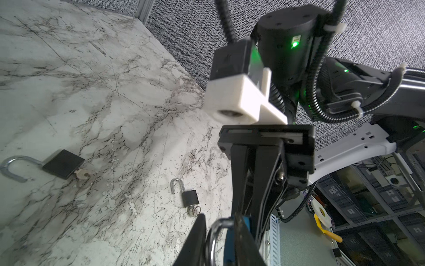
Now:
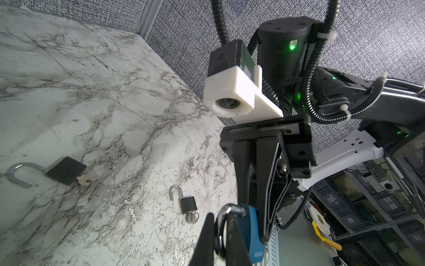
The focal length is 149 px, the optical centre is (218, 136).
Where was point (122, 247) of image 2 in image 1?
[123, 241]
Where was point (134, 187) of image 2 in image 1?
[134, 180]
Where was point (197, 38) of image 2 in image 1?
[200, 22]
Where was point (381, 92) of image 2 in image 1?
[399, 85]
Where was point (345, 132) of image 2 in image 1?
[353, 125]
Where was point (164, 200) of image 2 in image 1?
[165, 193]
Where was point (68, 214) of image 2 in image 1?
[67, 209]
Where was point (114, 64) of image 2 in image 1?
[112, 51]
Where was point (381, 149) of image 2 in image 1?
[394, 144]
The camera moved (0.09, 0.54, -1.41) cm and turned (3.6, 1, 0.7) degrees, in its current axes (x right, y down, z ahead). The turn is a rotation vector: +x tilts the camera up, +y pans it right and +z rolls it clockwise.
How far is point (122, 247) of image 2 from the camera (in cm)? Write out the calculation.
In image 1: (123, 241)
Lens distortion: small, but non-square pixels can throw off triangulation
Depth by eye ≈ 21.3 cm
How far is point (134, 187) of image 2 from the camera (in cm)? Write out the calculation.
In image 1: (134, 180)
Lens distortion: small
With the camera's turn undone = (134, 180) rotated by (-3.6, -1, -0.7) degrees = (129, 192)
Disparity in x = 129 - 134 = -5 px, too small to triangulate
Depth by eye ≈ 27.1 cm
